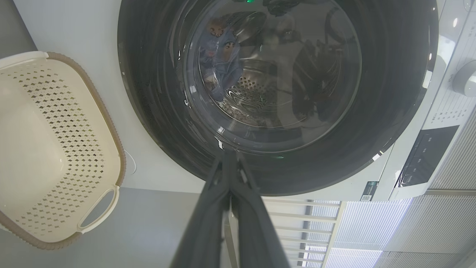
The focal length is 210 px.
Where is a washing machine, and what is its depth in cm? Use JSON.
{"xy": [370, 50], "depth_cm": 29.2}
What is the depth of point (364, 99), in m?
0.324
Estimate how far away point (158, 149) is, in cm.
47.1
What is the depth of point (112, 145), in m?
0.448
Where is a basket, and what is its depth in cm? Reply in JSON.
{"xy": [44, 156], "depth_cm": 42.1}
